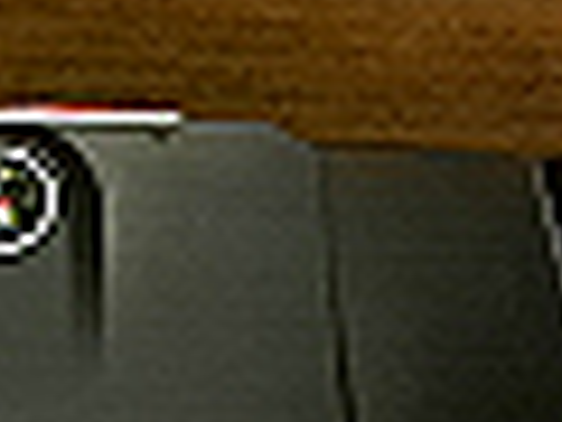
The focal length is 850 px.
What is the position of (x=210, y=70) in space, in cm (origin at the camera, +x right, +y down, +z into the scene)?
(-6.4, -13.0, 82.1)

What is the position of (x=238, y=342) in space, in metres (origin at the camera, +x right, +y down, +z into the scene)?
(-0.022, 0.070, 0.448)

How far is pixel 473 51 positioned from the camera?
0.902 meters

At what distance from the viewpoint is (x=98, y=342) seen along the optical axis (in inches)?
17.14

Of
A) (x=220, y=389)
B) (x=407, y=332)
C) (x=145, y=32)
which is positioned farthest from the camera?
(x=145, y=32)

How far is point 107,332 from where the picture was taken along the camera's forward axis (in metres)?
0.438

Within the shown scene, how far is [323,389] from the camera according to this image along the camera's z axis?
0.444 metres

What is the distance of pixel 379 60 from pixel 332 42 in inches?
2.02

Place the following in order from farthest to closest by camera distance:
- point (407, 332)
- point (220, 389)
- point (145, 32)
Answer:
point (145, 32)
point (407, 332)
point (220, 389)

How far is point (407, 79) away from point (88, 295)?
0.518 metres

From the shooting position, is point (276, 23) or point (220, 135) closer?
point (220, 135)

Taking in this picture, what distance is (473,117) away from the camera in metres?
0.881

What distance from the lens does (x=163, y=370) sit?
43.6cm

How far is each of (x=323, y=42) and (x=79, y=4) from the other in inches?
9.03

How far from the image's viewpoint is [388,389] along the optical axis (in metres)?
0.496

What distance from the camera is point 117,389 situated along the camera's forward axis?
1.404 ft

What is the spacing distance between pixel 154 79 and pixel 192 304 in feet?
1.301

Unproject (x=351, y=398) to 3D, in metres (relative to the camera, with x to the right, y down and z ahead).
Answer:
(0.041, 0.110, 0.487)

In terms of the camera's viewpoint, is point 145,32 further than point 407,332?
Yes

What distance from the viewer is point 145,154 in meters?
0.477

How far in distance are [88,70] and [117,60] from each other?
0.027 meters

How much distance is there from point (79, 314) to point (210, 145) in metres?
0.120
